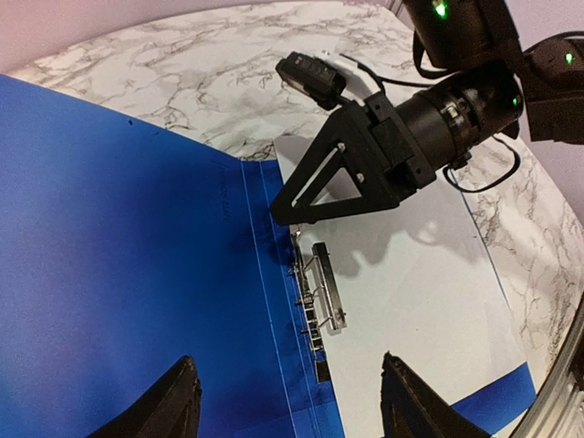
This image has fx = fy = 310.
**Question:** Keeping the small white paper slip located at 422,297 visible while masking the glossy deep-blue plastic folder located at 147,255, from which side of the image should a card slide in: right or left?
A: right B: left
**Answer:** B: left

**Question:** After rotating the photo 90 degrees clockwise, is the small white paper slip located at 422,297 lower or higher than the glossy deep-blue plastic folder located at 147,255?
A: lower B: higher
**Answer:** A: lower

